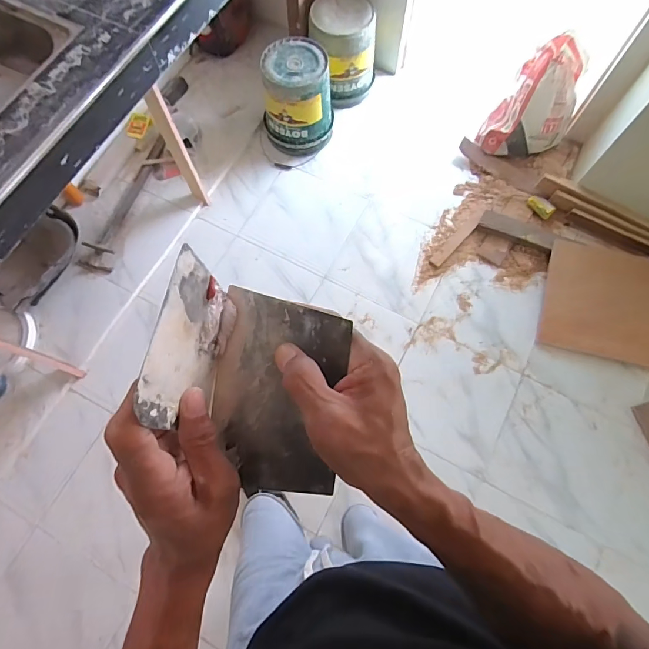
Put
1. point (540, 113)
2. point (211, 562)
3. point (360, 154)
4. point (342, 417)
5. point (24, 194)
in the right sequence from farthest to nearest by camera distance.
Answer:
point (360, 154), point (540, 113), point (24, 194), point (211, 562), point (342, 417)

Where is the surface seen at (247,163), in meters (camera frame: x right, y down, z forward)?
(-0.309, -0.644, 1.640)

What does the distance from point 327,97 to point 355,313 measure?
80.2 centimetres

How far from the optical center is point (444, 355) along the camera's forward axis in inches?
55.24

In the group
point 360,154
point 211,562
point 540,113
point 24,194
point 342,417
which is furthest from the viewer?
point 360,154

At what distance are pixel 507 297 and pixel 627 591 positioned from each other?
91.6 cm

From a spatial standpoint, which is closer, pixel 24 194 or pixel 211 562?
pixel 211 562

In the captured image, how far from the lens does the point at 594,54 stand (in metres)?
1.315

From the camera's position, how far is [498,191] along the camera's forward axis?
1.519 metres

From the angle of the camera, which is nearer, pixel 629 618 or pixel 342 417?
pixel 342 417

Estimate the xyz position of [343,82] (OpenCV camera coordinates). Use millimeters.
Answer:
(72, -945, 1605)

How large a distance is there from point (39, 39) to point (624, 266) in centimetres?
188.8

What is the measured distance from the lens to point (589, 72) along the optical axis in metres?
1.355

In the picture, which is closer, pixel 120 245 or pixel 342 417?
pixel 342 417

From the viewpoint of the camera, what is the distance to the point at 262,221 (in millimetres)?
1569

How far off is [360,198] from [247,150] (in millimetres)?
508

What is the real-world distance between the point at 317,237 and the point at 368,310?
1.113 ft

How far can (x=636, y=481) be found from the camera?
126.5 centimetres

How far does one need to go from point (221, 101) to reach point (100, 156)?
53.2 cm

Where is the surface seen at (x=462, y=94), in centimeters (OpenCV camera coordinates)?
(56.1, -93.1, 166.5)

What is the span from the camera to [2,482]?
1.289 metres

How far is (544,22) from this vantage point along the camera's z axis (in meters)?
1.358

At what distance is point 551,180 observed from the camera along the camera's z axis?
1418mm
